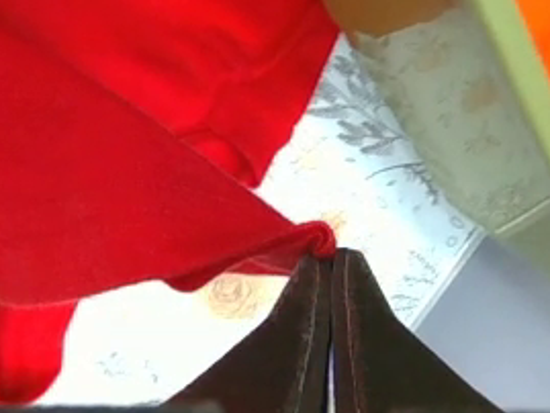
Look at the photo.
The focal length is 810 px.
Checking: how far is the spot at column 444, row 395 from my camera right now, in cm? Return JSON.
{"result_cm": 8.2}
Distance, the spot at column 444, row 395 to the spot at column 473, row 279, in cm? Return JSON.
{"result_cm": 40.8}
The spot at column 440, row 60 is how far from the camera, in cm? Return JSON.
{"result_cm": 23.4}
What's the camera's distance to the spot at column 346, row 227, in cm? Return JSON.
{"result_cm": 39.8}
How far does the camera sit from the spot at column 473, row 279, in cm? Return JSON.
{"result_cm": 47.7}
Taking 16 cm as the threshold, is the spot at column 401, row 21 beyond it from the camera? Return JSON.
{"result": true}
